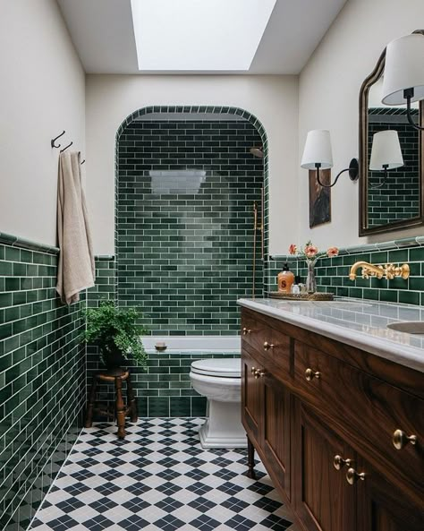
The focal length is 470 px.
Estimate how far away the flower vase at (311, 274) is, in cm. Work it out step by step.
Edge pixels: (310, 260), (310, 293)
True span ≈ 18.1 cm
Span in pixels = 293 − 260 = 33 px
Depth = focal length × true span ÷ span in pixels = 470 × 18.1 ÷ 33 = 257.8 cm
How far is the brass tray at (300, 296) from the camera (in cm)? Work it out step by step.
Edge pixels: (267, 296), (333, 296)
True span ≈ 34.1 cm
Span in pixels = 333 − 267 = 66 px
Depth = focal length × true span ÷ span in pixels = 470 × 34.1 ÷ 66 = 242.8 cm
